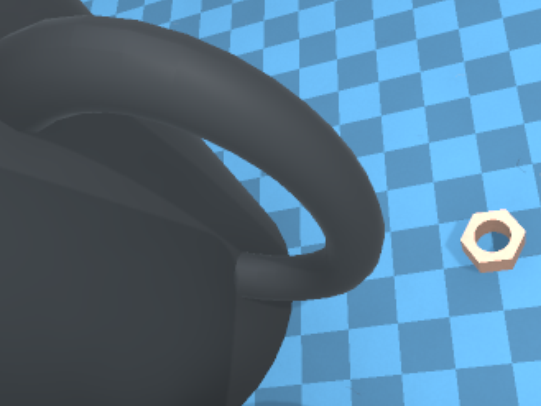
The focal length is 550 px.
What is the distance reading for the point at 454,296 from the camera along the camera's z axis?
12.6 centimetres

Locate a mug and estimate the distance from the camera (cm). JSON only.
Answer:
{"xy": [35, 221], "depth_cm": 7.5}

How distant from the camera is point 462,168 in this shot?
0.142 metres

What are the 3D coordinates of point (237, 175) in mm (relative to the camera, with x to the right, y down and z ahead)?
(-9, -8, 171)

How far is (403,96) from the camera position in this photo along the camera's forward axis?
161 millimetres

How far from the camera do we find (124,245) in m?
0.089

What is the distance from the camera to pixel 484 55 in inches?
6.15

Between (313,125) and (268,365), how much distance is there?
85mm

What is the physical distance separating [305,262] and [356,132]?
2.47 inches

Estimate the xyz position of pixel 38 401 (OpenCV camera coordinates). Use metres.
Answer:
(-0.038, 0.033, 0.093)

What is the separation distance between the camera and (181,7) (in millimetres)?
220

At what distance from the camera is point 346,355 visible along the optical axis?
13.0cm

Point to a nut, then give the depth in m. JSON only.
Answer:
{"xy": [489, 226], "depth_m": 0.128}

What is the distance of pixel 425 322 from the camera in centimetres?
12.6
